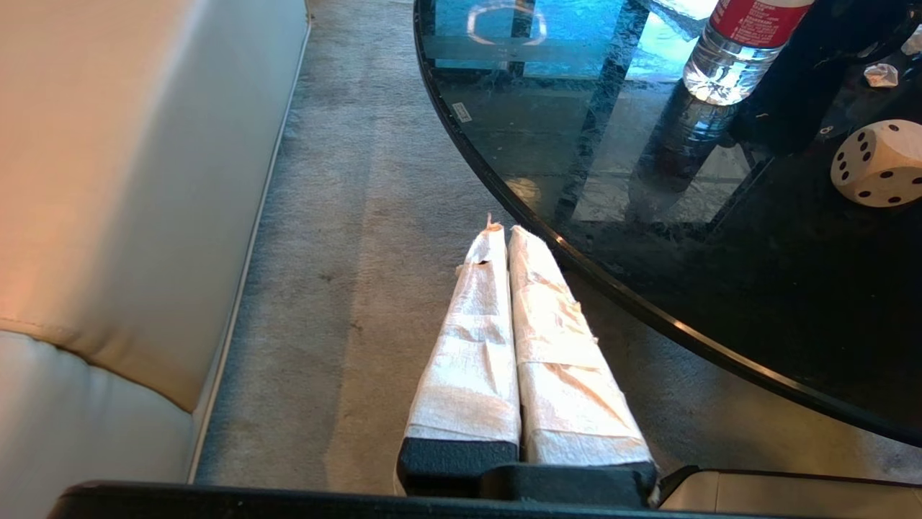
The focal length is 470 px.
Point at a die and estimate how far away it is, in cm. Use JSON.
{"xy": [874, 164], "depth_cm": 34.1}
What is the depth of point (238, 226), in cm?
58.7
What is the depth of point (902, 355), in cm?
30.3
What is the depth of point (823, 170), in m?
0.39
